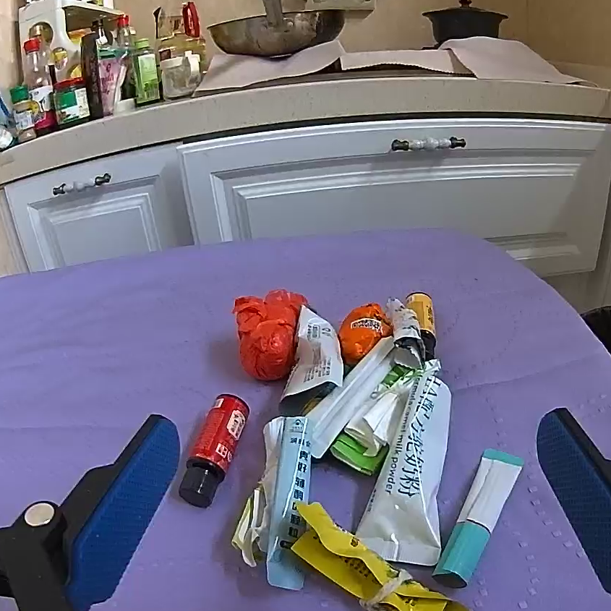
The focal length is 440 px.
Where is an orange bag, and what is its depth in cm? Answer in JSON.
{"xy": [268, 323], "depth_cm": 29.2}
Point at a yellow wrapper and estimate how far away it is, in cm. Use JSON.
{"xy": [328, 549], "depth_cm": 15.8}
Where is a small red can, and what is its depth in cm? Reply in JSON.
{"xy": [215, 441], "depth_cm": 22.7}
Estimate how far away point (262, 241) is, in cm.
49.5
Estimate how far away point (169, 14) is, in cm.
75.9
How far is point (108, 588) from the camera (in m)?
0.063
